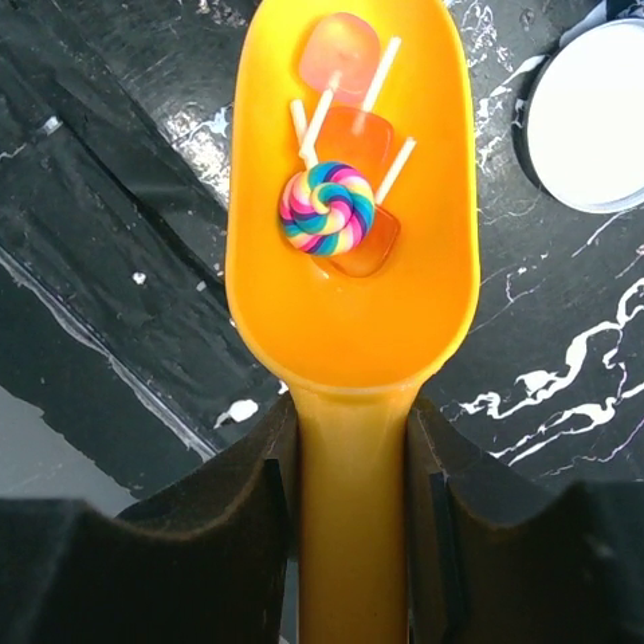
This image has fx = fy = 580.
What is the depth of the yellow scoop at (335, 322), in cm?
13.2
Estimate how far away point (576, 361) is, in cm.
33.3
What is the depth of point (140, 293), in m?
0.291
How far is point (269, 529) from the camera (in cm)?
8.8
